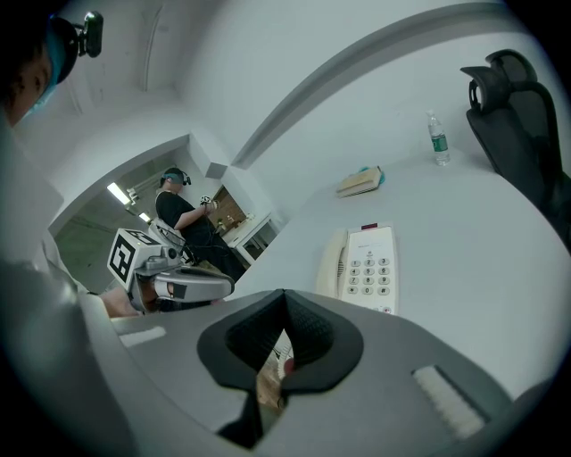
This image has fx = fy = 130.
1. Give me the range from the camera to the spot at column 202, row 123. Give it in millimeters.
About 1286 mm.
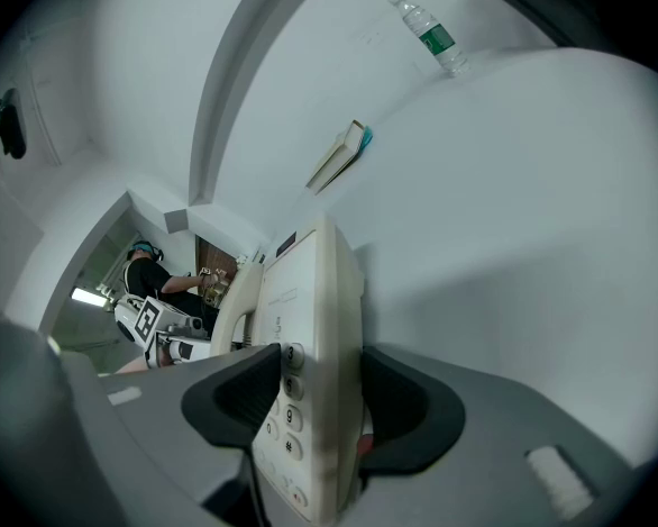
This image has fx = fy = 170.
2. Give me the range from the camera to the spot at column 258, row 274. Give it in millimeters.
About 149 mm.
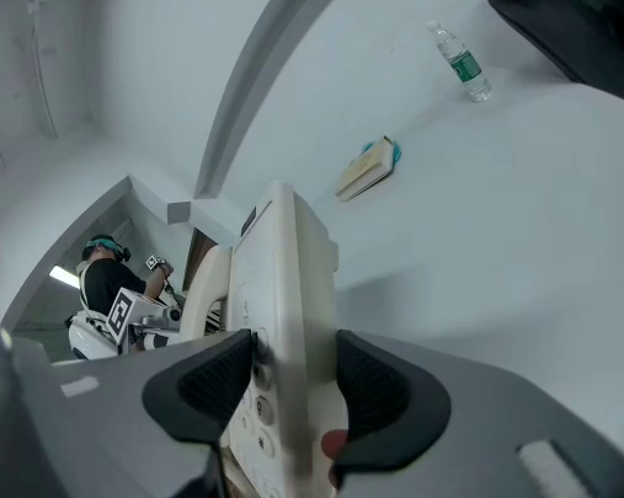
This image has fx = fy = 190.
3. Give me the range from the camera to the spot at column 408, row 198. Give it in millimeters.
About 379 mm.
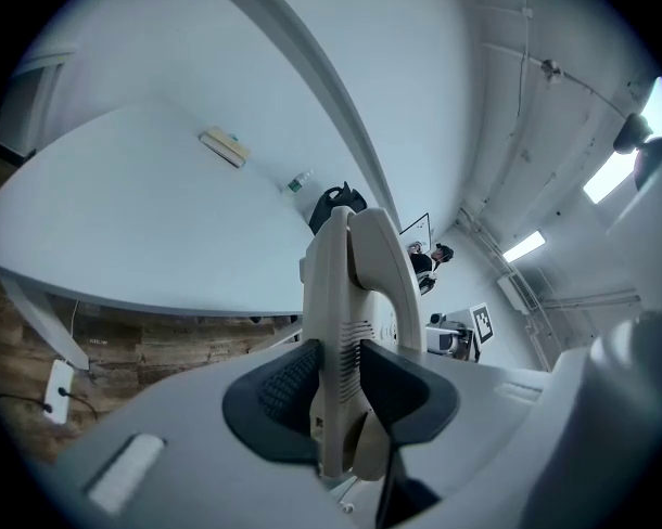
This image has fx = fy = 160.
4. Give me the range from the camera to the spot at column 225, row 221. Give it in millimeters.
About 387 mm.
